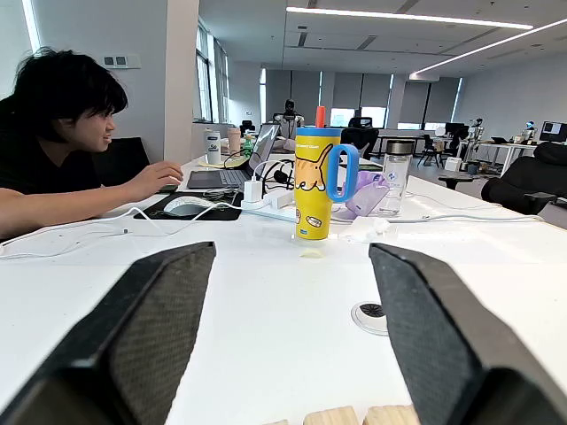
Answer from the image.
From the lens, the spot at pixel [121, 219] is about 24.4in away.
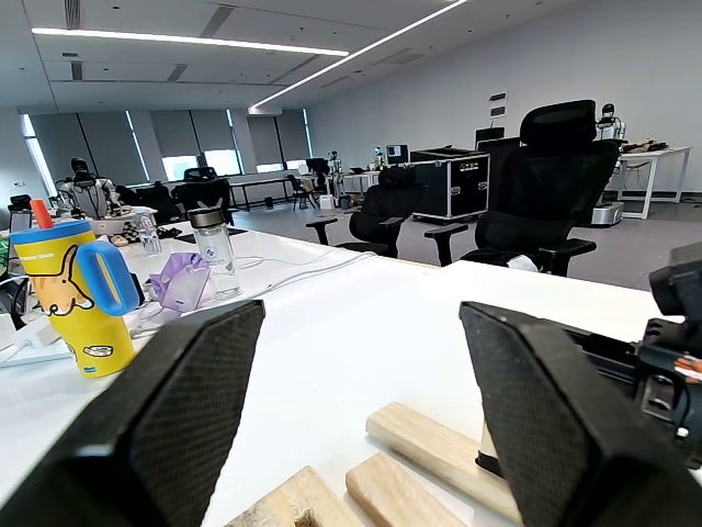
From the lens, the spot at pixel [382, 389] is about 14.7in away.
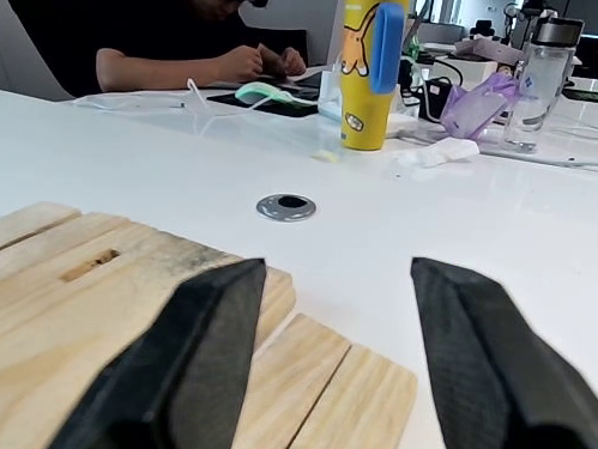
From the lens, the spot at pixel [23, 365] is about 6.3in away.
